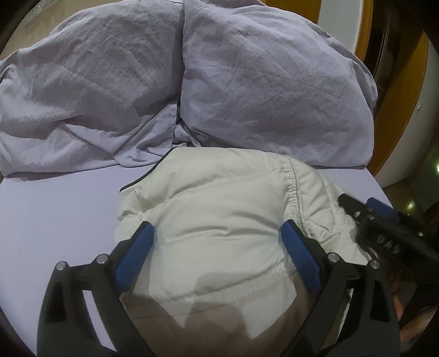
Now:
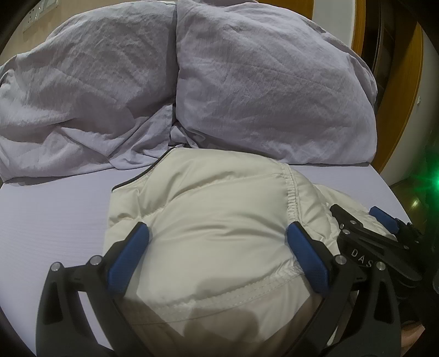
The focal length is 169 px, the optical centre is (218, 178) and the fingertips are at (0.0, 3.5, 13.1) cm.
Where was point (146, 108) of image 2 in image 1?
[151, 106]
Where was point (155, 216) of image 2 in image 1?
[159, 214]
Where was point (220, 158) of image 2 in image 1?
[222, 157]
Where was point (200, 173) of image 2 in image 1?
[201, 172]
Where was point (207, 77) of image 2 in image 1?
[213, 80]
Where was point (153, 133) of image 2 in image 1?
[157, 131]
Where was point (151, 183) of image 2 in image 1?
[154, 181]
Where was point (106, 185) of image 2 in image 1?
[112, 182]
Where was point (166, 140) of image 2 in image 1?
[170, 138]
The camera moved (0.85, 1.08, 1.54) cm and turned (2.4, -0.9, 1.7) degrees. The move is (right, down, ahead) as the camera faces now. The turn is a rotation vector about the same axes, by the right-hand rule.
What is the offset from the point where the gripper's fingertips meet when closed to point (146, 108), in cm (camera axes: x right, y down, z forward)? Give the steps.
Same point in image 1: (151, 106)
Lens distortion: too large to triangulate
Estimated depth ≈ 27.5 cm
Right of the camera ≈ -13.4 cm
Down from the camera ≈ -13.0 cm
From the fingertips = (right, down, depth) − fingertips = (-13.4, -13.0, 27.5) − (0.0, 3.5, 13.1) = (-13.4, -16.5, 14.4) cm
Between the fingers? no
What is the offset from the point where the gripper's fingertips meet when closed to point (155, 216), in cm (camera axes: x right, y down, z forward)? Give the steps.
Same point in image 1: (159, 214)
Lens distortion: too large to triangulate
Estimated depth ≈ 12.3 cm
Right of the camera ≈ -5.0 cm
Down from the camera ≈ 2.9 cm
From the fingertips = (right, down, depth) − fingertips = (-5.0, 2.9, 12.3) − (0.0, 3.5, 13.1) = (-5.0, -0.6, -0.8) cm
Between the fingers? maybe
